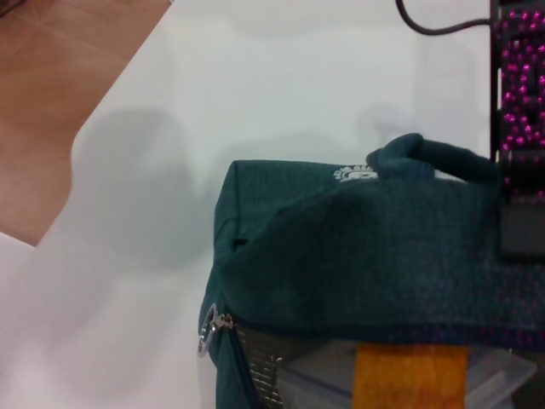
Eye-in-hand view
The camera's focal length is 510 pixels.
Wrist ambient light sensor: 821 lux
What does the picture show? It shows an open dark teal bag on a white surface, with a clear plastic container and something orange inside.
I'm trying to figure out if the spot at (422, 275) or the brown floor @ (60, 77) is closer to the camera. Which? the spot at (422, 275)
What's the camera depth reading for the spot at (116, 93)? (Unit: centimetres) No need to be exact. 44 cm
Determine whether the spot at (98, 138) is positioned at a distance of less than 20 cm from the camera. no
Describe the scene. A dark teal fabric bag with a handle and a zipper lies on a white surface. Its open side shows a clear plastic container and something orange. A brown floor is visible at the upper left, and a black object with shiny pink dots sits at the right edge.
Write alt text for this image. A teal zippered bag lies open on a white tabletop.
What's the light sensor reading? The wrist ambient light sensor reads 821 lux.
